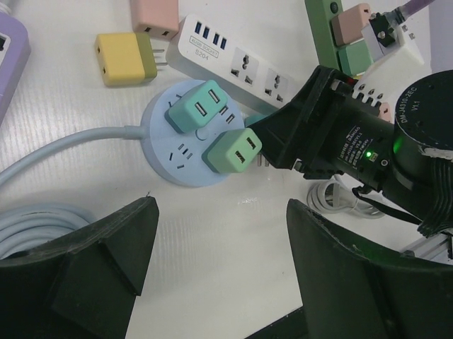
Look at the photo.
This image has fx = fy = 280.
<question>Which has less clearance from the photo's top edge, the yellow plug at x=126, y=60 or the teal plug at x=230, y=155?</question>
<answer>The yellow plug.</answer>
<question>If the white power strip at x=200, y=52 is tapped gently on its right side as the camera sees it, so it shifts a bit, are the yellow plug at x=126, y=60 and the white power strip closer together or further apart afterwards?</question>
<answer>Closer together.</answer>
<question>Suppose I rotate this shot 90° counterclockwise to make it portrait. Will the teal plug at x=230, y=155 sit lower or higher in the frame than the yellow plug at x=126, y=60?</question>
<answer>Higher.</answer>
